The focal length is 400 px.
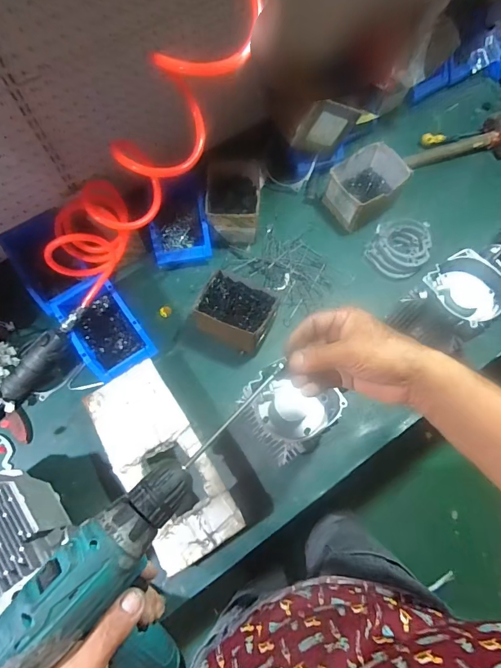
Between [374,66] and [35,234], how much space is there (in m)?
0.784

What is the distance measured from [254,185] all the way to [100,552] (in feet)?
2.370

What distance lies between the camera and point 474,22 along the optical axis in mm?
922

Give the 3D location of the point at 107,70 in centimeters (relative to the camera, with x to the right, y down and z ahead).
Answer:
(-24.0, -44.2, 66.1)

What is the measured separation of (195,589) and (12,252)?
0.706m

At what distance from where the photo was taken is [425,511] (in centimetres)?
136.0

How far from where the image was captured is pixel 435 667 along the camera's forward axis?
8.69 inches

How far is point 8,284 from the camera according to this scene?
2.778 ft

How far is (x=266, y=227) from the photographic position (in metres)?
0.878

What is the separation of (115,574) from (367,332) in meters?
0.294

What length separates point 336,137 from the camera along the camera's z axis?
0.834m

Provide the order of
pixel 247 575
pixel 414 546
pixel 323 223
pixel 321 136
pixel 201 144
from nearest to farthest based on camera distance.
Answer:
pixel 201 144, pixel 321 136, pixel 323 223, pixel 247 575, pixel 414 546

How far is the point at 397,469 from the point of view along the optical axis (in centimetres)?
138.9

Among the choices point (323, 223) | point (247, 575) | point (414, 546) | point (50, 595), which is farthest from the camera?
point (414, 546)

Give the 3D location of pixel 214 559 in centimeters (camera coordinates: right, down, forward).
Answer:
(-5.9, 37.2, 65.4)

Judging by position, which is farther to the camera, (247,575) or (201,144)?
(247,575)

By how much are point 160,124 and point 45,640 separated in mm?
830

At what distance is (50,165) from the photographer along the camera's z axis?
737 mm

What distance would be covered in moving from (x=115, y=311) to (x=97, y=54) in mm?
432

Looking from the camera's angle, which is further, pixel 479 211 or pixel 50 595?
pixel 479 211

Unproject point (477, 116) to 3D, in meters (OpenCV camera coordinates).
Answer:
(0.581, -0.556, 1.013)

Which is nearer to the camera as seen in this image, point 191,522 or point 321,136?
point 191,522

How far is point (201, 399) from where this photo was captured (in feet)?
2.527
